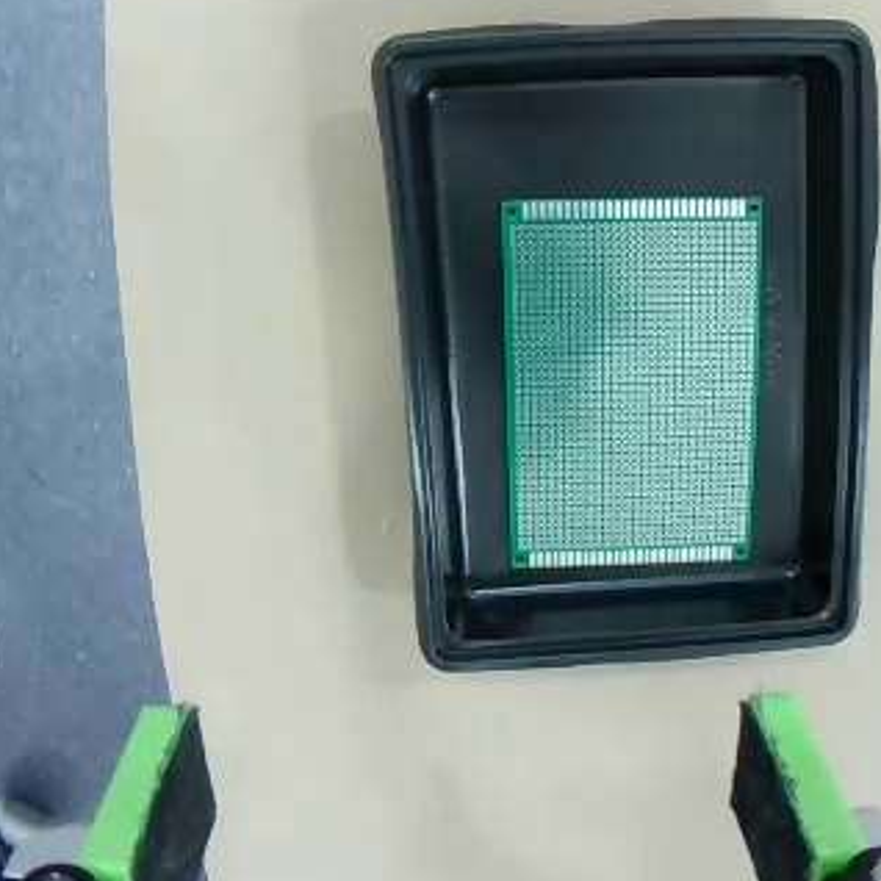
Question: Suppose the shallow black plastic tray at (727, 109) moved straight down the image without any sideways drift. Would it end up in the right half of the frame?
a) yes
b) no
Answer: a)

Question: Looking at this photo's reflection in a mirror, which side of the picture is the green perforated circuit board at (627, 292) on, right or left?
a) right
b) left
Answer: b)

